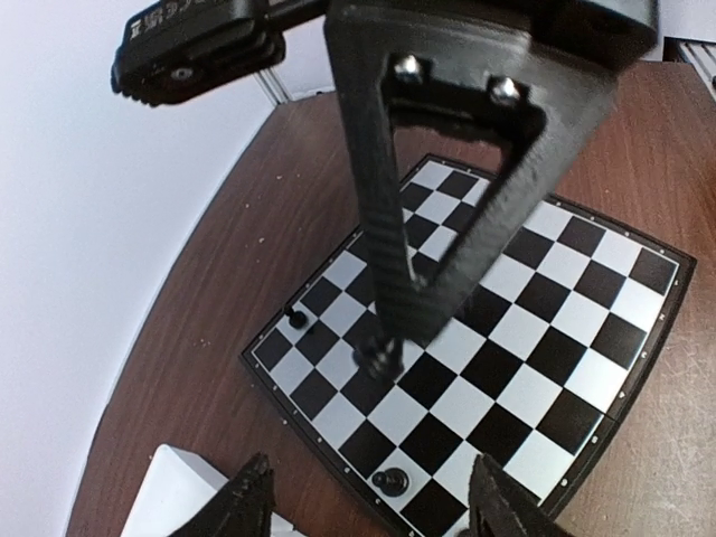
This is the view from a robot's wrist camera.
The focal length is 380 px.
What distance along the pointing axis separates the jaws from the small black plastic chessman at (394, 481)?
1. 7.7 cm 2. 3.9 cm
1
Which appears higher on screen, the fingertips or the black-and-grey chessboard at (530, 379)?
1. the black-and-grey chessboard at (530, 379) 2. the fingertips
1
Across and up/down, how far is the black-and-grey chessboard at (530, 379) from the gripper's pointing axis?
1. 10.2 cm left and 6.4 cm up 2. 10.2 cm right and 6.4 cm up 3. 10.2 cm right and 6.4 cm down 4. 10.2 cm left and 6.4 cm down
3
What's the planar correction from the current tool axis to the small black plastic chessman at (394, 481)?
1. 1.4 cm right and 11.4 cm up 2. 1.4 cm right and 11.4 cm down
2
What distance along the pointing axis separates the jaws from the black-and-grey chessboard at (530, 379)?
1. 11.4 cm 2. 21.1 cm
1
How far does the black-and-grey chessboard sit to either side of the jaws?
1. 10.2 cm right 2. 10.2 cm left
1
